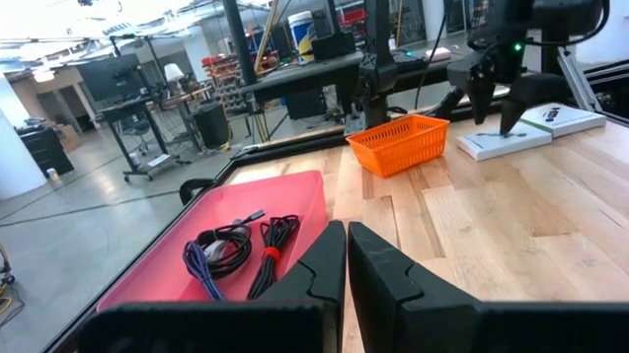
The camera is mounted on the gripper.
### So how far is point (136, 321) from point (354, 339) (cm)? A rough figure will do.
19 centimetres

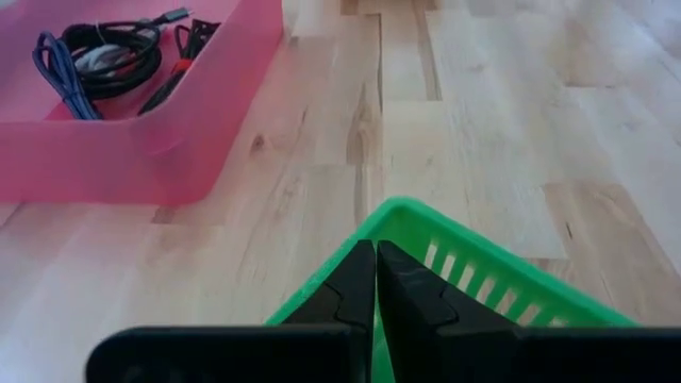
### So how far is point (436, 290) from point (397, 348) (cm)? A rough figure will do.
2 centimetres

